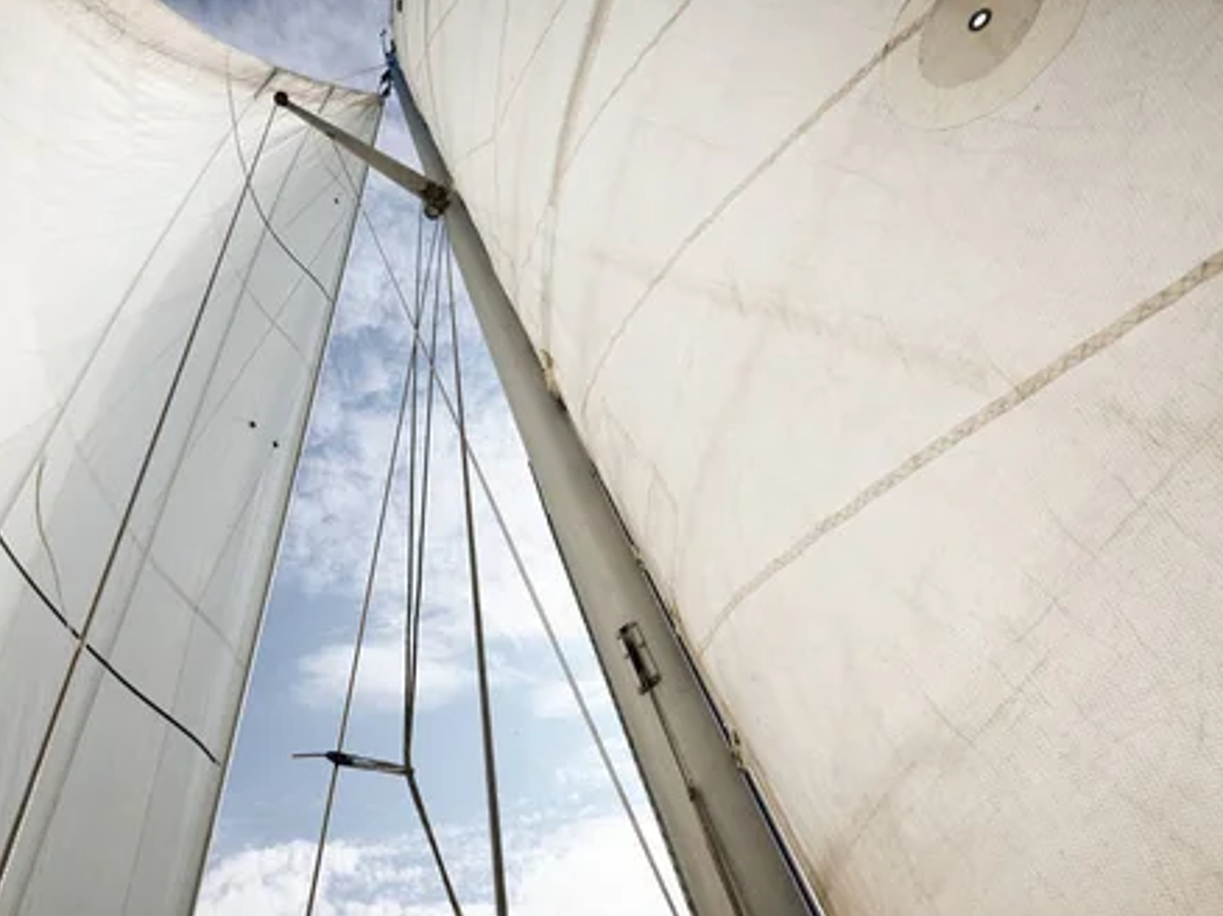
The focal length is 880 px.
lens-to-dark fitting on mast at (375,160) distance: 4.4 meters.
